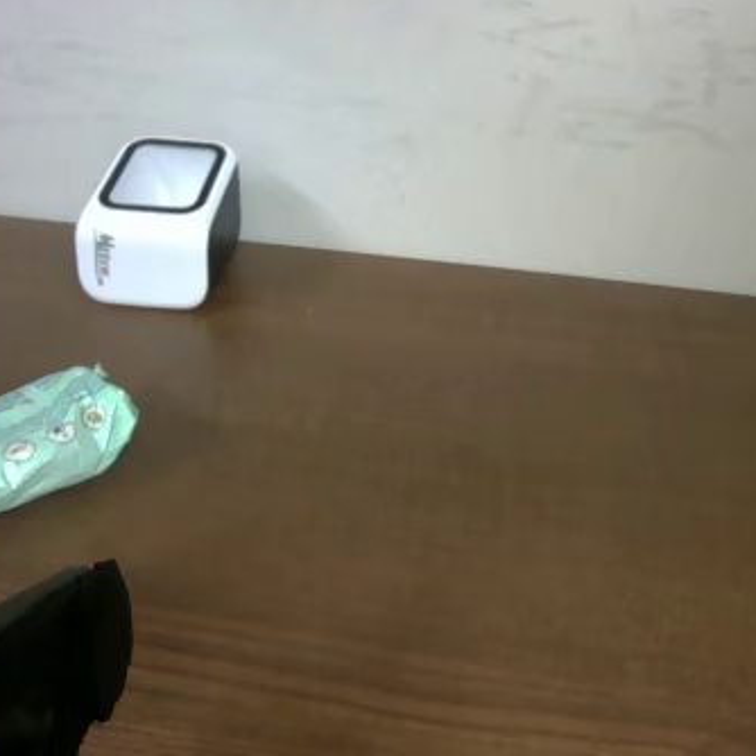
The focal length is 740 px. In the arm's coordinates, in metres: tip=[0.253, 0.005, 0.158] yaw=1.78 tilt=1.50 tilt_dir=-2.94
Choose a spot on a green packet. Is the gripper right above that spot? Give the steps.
Green packet: pixel (41, 437)
Where the gripper would land: below the picture
Offset right in the picture: about -0.187 m
Offset up in the picture: about 0.205 m
Picture right, in the arm's axes = (cos(yaw), sin(yaw)) = (cos(1.78), sin(1.78)) = (-0.208, 0.978)
Picture up, in the arm's axes = (-sin(yaw), cos(yaw)) = (-0.978, -0.208)
Move = offset right * picture right + offset up * picture up = -0.187 * (-0.208, 0.978) + 0.205 * (-0.978, -0.208) = (-0.162, -0.226) m
New position = tip + move = (0.253, 0.005) + (-0.162, -0.226) = (0.091, -0.221) m
Length of the move = sqrt((-0.162)^2 + (-0.226)^2) = 0.278 m
Lined up (within 0.02 m)? 0.278 >= 0.02, so no
